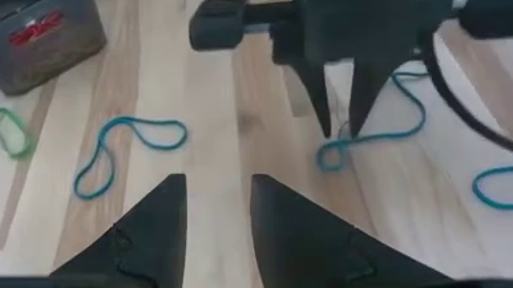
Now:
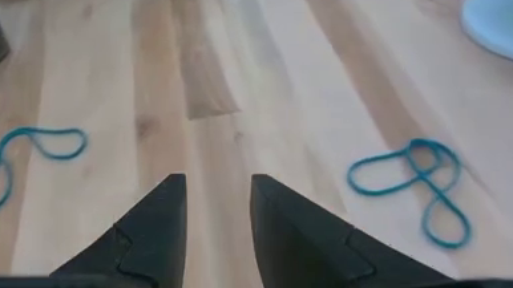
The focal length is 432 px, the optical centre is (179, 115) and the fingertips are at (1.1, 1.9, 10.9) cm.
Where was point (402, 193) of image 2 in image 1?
out of view
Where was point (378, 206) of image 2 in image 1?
[510, 220]
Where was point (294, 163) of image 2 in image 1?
[409, 168]
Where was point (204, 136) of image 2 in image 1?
[309, 133]
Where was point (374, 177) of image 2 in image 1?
[504, 189]
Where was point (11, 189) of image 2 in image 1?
[113, 175]
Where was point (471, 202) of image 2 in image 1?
out of view
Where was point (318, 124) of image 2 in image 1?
[437, 130]
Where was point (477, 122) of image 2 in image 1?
out of view
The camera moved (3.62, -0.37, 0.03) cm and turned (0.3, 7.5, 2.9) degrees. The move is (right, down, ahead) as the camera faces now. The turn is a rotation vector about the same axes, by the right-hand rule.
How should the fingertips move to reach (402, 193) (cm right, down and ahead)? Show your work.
Match in image 1: out of view, so can't triangulate
Depth by eye ≈ 26.8 cm
Right of the camera ≈ 14.0 cm
Down from the camera ≈ 4.9 cm
Offset = (right, down, depth) - fingertips = (14.0, 4.9, 26.8) - (1.1, 1.9, 10.9) = (12.9, 3.0, 15.9) cm
Is that point where the fingertips would close? no
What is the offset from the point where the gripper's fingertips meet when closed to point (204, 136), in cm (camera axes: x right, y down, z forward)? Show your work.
Match in image 1: (309, 133)
Lens distortion: small
Without the rotation = (309, 133) rotated by (-0.3, -7.5, -2.9) degrees = (250, 130)
Disparity in x = 250 - 204 = 46 px
Pixels from centre = 250 - 179 = 71 px
Depth = (focal length * move right - pixels from centre * move ahead) / disparity = (432 * 3.62 - 71 * 0.03) / 46 = (1563.84 - 2.13) / 46 = 1561.71 / 46 = 34.0 cm
Right of the camera = (x - centre x) * depth / focal length = (204 - 179) * 34.0 / 432 = 2.0 cm
Down from the camera = (y - centre y) * depth / focal length = (136 - 115) * 34.0 / 432 = 1.7 cm
Offset = (right, down, depth) - fingertips = (2.0, 1.7, 34.0) - (1.1, 1.9, 10.9) = (0.9, -0.2, 23.1) cm
Is that point where the fingertips would close? no
